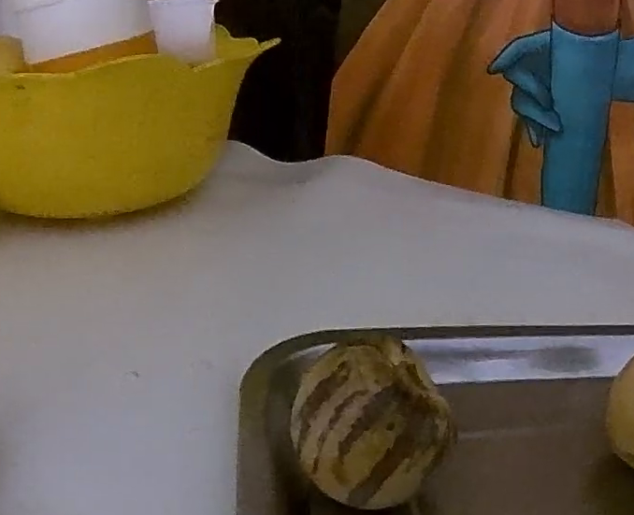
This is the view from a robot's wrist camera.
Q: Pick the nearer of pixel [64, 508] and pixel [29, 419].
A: Pixel [64, 508], by the look of it.
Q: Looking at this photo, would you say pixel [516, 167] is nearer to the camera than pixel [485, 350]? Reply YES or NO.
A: NO
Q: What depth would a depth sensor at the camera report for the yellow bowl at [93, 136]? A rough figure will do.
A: Close to 14in.
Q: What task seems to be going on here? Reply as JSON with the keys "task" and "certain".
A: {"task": "possibly picking up or placing round produce on a tray", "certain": false}
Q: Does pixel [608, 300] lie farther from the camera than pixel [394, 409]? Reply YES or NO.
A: YES
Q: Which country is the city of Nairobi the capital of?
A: Nairobi is the capital of Kenya.
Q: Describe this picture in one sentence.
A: A striped, round fruit sits on a shiny metal tray on a white table, with a yellow container holding white items behind it and a painted figure in an orange dress in the background.
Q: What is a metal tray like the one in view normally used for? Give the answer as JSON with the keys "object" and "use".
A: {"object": "metal tray", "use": "holding, carrying or serving food and other items"}
